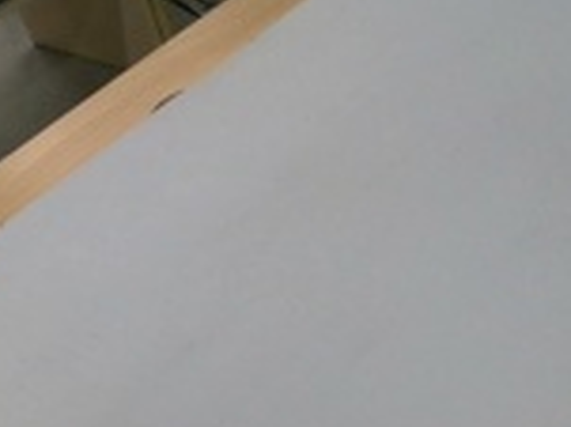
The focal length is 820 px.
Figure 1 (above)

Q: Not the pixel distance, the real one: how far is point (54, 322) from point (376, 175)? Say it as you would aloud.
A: sixteen centimetres
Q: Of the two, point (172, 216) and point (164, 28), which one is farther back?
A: point (164, 28)
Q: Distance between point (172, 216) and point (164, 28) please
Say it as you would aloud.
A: one hundred fifty centimetres
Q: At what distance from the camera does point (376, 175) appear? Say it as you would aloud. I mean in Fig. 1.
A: forty centimetres
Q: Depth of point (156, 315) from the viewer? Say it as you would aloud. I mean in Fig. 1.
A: thirty-five centimetres
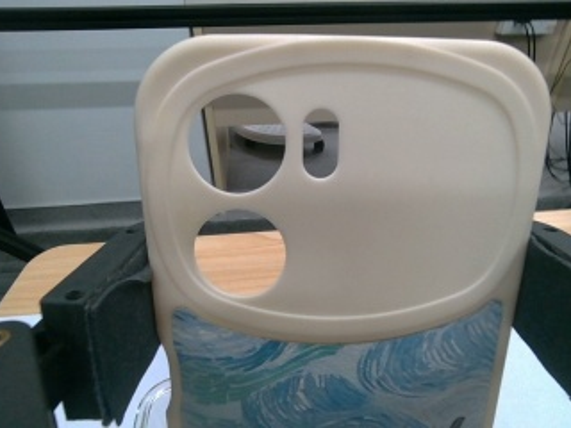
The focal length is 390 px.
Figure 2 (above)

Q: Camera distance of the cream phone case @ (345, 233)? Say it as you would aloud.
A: eight centimetres
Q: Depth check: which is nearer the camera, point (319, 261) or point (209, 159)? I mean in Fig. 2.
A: point (319, 261)
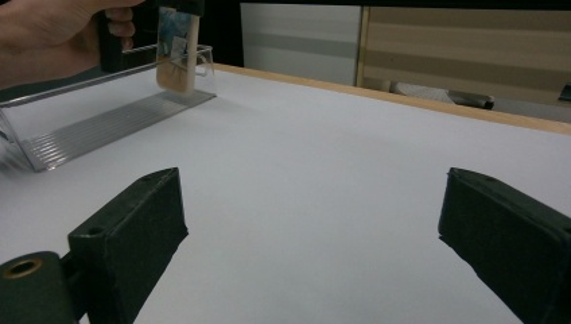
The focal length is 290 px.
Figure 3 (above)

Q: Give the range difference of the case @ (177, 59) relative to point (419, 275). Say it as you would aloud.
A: twenty-three centimetres
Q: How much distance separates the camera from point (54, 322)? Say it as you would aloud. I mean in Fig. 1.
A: thirty-six centimetres
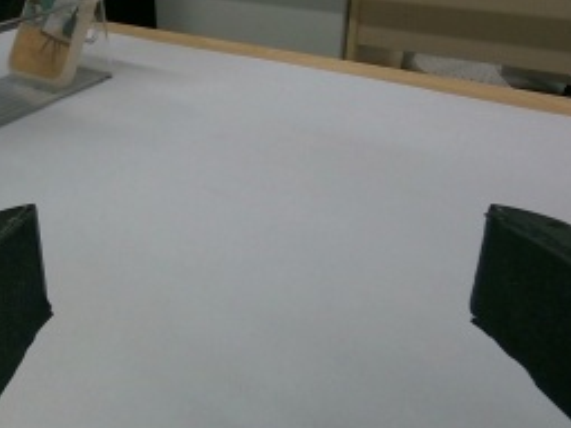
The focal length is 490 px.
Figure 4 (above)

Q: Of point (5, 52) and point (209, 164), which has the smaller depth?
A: point (209, 164)
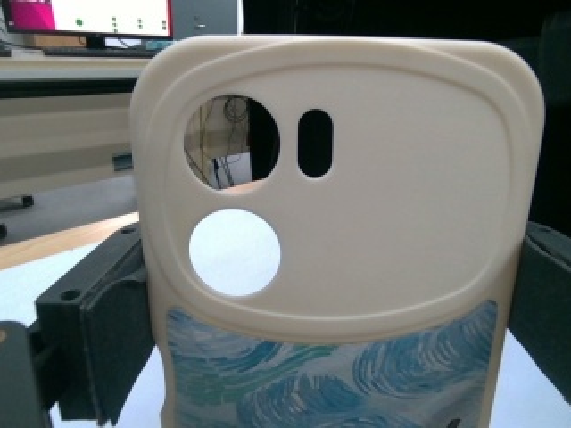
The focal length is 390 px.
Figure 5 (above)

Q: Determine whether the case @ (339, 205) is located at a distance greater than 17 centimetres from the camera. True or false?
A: false
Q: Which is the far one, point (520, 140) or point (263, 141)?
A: point (263, 141)
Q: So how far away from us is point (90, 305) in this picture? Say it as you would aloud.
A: six centimetres
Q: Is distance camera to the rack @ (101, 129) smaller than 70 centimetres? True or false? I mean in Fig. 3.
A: true
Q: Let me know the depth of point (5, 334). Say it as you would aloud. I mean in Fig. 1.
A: thirty-six centimetres
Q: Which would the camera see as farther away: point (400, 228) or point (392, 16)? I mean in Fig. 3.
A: point (392, 16)
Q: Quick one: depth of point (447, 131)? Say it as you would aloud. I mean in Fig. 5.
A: seven centimetres
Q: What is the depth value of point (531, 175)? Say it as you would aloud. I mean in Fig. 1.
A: thirty-seven centimetres
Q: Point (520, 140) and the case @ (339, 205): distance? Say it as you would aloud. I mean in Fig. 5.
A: four centimetres
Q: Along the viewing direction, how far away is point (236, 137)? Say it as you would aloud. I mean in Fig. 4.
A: thirty-four centimetres
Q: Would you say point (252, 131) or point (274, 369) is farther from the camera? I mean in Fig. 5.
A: point (252, 131)
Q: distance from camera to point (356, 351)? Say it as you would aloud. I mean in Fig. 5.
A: eight centimetres
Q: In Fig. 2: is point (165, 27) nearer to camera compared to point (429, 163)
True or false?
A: false
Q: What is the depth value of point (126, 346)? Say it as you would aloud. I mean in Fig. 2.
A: seven centimetres
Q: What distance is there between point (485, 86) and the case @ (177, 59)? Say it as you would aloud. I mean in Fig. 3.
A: one hundred thirty-two centimetres
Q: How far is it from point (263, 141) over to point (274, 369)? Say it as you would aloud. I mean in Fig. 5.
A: one hundred fifty-three centimetres
